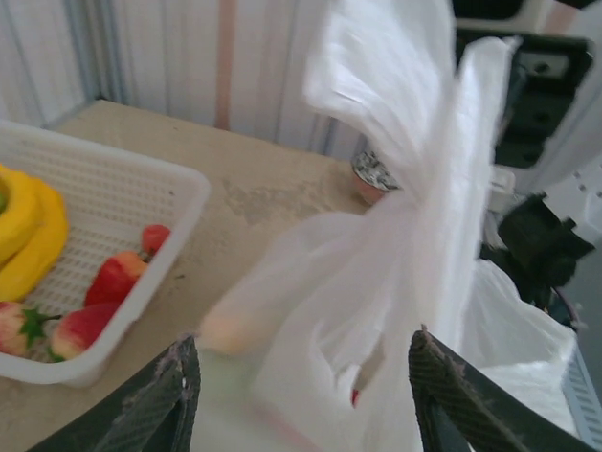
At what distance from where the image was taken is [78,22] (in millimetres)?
665

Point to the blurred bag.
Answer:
(377, 283)

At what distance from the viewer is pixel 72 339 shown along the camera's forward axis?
312 millimetres

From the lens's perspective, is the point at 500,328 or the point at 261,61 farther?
the point at 261,61

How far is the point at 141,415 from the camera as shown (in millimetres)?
64

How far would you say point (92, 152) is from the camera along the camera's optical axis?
1.429ft

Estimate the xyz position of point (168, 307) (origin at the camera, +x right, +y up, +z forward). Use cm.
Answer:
(-14.8, -9.2, 41.7)

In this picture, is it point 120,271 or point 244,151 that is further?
point 244,151

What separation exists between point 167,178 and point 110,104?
404 millimetres

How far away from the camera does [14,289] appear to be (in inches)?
14.09

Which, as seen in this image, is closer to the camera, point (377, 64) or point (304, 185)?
point (377, 64)

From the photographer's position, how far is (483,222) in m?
0.65

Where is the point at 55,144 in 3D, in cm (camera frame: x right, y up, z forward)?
(-29.2, 9.7, 43.5)

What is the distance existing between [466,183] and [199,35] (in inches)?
27.21

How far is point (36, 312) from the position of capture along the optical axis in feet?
1.11

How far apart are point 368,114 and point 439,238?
4.8cm

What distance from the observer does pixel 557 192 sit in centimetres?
41.6

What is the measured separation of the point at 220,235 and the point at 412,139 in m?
0.42
